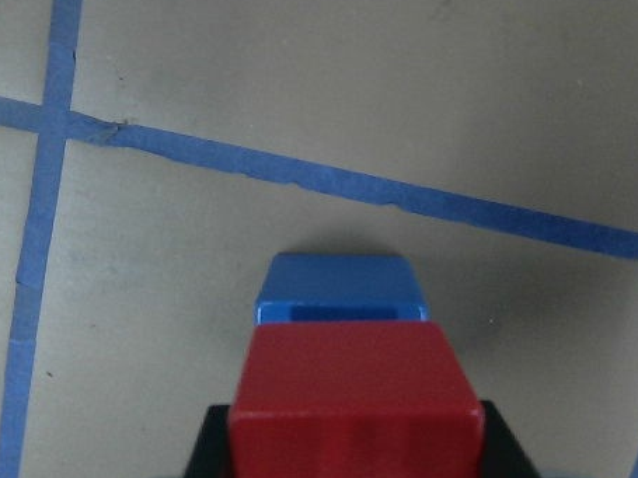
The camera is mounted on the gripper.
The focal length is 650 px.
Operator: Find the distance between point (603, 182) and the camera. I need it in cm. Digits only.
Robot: 22.6
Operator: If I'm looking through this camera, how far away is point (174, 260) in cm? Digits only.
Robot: 23.6
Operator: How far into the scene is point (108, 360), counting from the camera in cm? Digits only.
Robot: 24.7
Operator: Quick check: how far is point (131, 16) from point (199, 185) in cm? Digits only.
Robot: 6.2
